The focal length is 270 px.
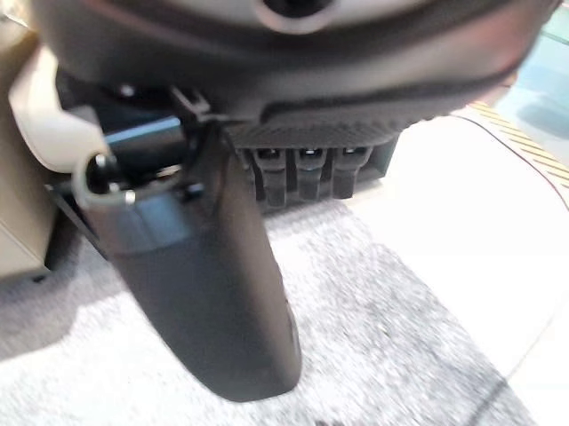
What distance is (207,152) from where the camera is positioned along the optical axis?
0.057 m

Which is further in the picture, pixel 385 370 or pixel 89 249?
pixel 89 249

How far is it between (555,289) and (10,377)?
0.921 metres

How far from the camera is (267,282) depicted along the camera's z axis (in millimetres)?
81

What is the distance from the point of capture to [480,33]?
45 mm

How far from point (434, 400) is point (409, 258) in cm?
24.5

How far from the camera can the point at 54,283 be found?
0.506 metres

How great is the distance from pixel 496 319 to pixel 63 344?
71.2 cm

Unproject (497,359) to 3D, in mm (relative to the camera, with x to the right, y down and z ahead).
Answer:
(327, 211, 403)

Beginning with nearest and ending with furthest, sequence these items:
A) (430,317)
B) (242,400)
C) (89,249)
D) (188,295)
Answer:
(188,295)
(242,400)
(430,317)
(89,249)

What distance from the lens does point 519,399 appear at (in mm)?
365

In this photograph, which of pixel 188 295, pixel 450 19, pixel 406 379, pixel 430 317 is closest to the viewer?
pixel 450 19

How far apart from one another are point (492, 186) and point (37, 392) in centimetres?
100.4

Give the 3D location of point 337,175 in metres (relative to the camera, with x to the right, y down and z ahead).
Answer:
(0.025, -0.021, 0.123)

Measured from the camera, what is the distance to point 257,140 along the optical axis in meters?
0.073

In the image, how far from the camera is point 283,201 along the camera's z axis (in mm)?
148

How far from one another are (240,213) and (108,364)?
18.76 inches

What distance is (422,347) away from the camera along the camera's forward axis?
418mm

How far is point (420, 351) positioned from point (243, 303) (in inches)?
17.60

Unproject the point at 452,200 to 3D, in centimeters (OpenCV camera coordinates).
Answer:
(41.5, -5.2, 65.2)

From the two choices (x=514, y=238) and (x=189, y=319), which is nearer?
(x=189, y=319)

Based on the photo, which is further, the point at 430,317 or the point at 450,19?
the point at 430,317

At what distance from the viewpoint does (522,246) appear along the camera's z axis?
55.2 centimetres
